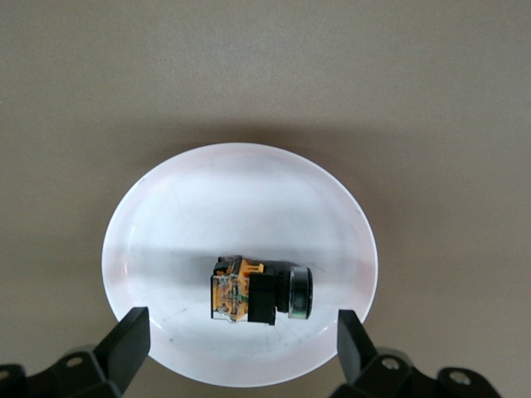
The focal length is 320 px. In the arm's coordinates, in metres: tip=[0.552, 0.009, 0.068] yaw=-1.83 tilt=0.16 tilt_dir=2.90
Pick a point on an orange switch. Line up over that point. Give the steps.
Orange switch: at (249, 289)
Where the gripper would land: (250, 269)
Error right in the image ≈ 0.000 m
Error up in the image ≈ -0.009 m
Image right, in the arm's axes = (cos(yaw), sin(yaw)) = (cos(-1.83), sin(-1.83)) = (-0.256, -0.967)
Image up, in the arm's axes = (-sin(yaw), cos(yaw)) = (0.967, -0.256)
Move = error right × image right + error up × image up = 0.000 × (-0.256, -0.967) + (-0.009) × (0.967, -0.256) = (-0.009, 0.002) m
Target = tip + move = (0.552, 0.009) + (-0.009, 0.002) = (0.543, 0.011) m
Distance to move = √((-0.009)² + 0.002²) = 0.009 m
Already lined up (within 0.02 m)? 0.009 < 0.02, so yes
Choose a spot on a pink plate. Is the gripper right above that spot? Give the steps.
Pink plate: at (241, 208)
Where the gripper would land: (250, 269)
Error right in the image ≈ -0.006 m
Error up in the image ≈ 0.038 m
Image right, in the arm's axes = (cos(yaw), sin(yaw)) = (cos(-1.83), sin(-1.83)) = (-0.256, -0.967)
Image up, in the arm's axes = (-sin(yaw), cos(yaw)) = (0.967, -0.256)
Move = error right × image right + error up × image up = -0.006 × (-0.256, -0.967) + 0.038 × (0.967, -0.256) = (0.038, -0.004) m
Target = tip + move = (0.552, 0.009) + (0.038, -0.004) = (0.590, 0.005) m
Distance to move = √(0.038² + (-0.004)²) = 0.038 m
Lined up (within 0.02 m)? 0.038 ≥ 0.02, so no
